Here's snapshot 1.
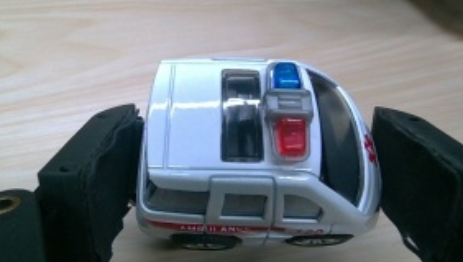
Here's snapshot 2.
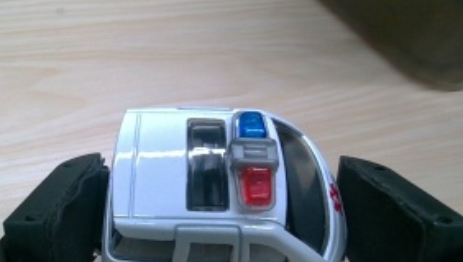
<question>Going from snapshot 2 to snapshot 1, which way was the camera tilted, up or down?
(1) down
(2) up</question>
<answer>1</answer>
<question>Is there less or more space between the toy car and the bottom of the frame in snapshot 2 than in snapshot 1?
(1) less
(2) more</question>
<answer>1</answer>
